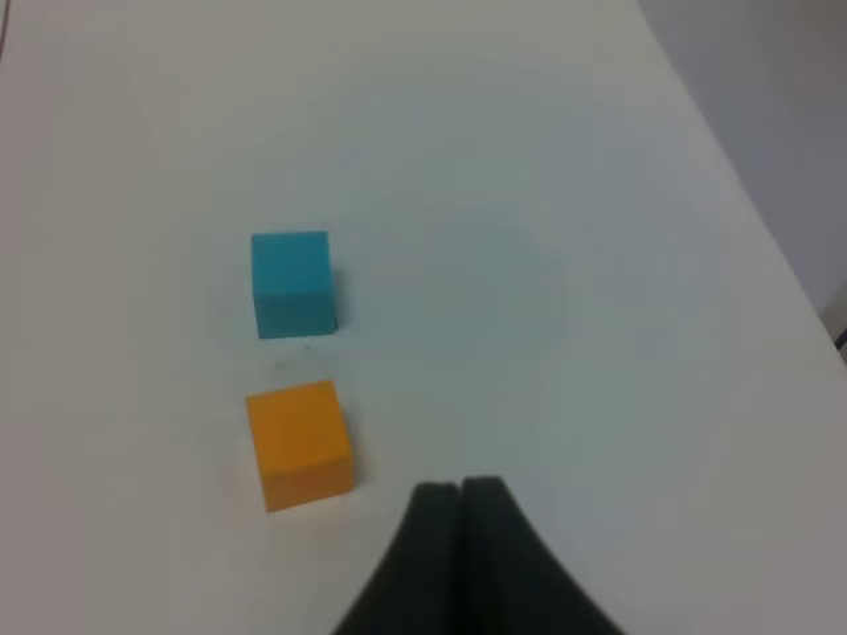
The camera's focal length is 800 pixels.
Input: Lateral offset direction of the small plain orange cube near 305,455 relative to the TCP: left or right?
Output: left
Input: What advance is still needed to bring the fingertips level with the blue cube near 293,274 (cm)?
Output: about 29.5 centimeters
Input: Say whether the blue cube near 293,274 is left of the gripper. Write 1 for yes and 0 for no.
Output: 1
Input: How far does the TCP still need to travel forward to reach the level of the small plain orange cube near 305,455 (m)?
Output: about 0.203 meters
